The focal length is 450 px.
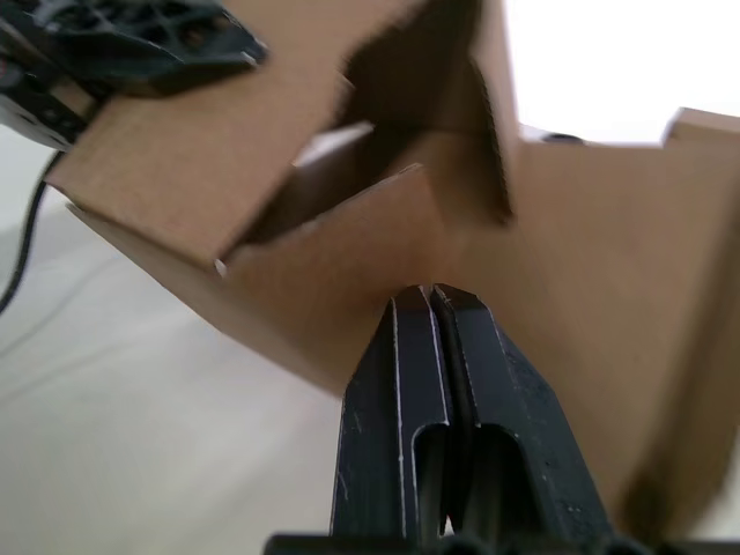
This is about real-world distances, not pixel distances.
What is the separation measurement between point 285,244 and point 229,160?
0.021 meters

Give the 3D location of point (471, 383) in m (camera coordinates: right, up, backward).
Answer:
(0.014, -0.015, -0.064)

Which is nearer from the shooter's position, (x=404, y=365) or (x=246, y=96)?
(x=404, y=365)

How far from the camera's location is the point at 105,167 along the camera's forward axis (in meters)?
0.107

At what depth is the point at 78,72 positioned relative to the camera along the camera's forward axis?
12.7 cm

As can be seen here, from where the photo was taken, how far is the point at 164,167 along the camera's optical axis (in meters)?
0.095

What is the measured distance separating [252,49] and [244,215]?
4.5 cm

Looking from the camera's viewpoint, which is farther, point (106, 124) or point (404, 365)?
point (106, 124)

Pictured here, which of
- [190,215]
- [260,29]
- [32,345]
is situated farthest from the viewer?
[32,345]

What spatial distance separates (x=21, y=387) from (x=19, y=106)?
0.146 meters

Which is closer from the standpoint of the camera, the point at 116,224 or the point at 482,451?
the point at 482,451

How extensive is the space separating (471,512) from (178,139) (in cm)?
9.1

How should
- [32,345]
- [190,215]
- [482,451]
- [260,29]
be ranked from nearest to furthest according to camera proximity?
1. [482,451]
2. [190,215]
3. [260,29]
4. [32,345]

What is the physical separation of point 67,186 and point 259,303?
2.71 inches

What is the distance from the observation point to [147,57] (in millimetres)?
109

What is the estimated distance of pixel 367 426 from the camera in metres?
0.061

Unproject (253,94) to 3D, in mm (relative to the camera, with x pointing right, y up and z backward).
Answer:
(-24, 39, -96)

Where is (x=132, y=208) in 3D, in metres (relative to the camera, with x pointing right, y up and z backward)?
(-0.048, 0.014, -0.091)

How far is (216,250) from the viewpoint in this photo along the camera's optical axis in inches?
2.91

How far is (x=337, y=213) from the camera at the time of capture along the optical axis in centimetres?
8.5

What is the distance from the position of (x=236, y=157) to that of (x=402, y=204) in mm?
34

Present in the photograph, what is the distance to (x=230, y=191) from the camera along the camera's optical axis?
0.081m

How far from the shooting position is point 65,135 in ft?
0.467
